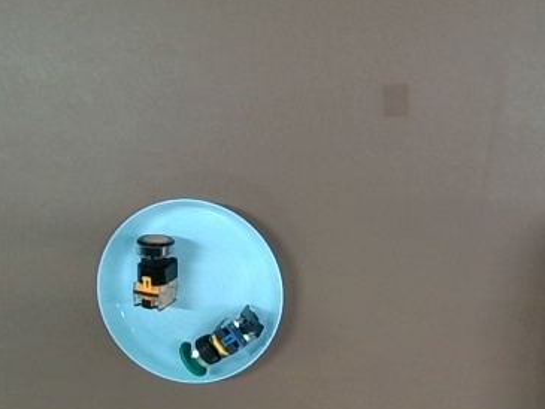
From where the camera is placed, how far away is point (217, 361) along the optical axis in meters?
0.564

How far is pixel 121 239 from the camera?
0.593 metres

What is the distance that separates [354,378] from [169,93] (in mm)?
334

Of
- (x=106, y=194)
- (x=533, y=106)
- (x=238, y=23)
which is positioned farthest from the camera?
(x=106, y=194)

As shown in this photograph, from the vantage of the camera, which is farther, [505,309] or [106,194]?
[106,194]

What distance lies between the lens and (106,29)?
1.939 ft

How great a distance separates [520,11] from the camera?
51.8 cm

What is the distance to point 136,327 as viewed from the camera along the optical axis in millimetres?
608

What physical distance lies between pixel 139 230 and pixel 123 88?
13.7 cm

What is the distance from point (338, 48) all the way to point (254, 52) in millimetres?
79

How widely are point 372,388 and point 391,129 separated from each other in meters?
0.260

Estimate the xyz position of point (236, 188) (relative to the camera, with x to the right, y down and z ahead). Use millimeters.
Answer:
(-33, -14, 579)

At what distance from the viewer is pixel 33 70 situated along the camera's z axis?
0.607 meters

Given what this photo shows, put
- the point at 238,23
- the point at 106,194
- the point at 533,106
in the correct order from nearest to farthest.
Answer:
the point at 533,106, the point at 238,23, the point at 106,194

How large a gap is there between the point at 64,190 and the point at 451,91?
389 millimetres

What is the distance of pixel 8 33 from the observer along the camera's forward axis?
1.999 feet

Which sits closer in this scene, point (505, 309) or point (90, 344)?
point (505, 309)

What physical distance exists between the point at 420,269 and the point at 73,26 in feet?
1.326

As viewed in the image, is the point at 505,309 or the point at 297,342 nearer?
the point at 505,309

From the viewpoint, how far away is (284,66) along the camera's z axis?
1.843 feet

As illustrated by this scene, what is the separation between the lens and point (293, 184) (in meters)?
0.568

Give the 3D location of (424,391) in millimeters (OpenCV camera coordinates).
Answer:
(154, 190, 558)

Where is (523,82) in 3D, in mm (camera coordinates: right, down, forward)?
(233, -114, 521)
